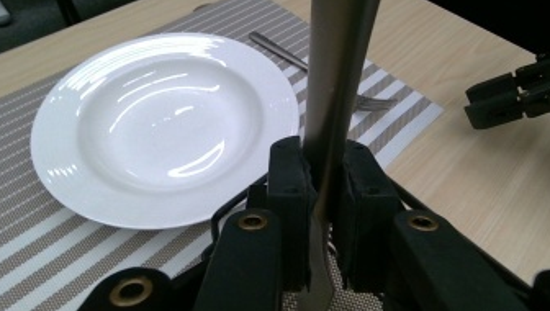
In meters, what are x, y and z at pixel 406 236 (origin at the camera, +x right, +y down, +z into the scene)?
(0.025, 0.015, 0.067)

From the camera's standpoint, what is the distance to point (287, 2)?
464 millimetres

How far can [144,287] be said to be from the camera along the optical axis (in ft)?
0.197

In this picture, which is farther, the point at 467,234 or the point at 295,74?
the point at 295,74

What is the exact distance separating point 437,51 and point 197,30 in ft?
0.948

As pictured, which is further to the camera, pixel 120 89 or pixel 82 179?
pixel 120 89

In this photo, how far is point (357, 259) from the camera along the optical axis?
0.080 metres

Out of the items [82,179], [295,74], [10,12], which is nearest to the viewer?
[82,179]

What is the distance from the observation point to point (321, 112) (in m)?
0.081

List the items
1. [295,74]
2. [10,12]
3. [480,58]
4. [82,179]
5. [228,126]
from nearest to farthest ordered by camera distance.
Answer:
1. [82,179]
2. [228,126]
3. [295,74]
4. [480,58]
5. [10,12]

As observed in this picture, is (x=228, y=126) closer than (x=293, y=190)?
No

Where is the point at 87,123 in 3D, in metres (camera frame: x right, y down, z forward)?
(-0.157, -0.027, 0.303)

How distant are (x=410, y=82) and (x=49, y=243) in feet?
1.192

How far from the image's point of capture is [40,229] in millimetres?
269

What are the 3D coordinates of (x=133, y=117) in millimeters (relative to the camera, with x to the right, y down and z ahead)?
(-128, -35, 327)

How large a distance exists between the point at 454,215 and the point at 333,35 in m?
0.274

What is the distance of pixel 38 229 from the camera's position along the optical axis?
0.883 ft

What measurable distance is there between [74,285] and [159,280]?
229mm

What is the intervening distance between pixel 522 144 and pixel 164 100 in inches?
13.75

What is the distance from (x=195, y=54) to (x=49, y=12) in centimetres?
146.4

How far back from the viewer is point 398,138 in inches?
13.23

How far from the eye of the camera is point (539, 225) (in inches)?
11.20

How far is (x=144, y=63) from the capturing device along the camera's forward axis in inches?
13.49
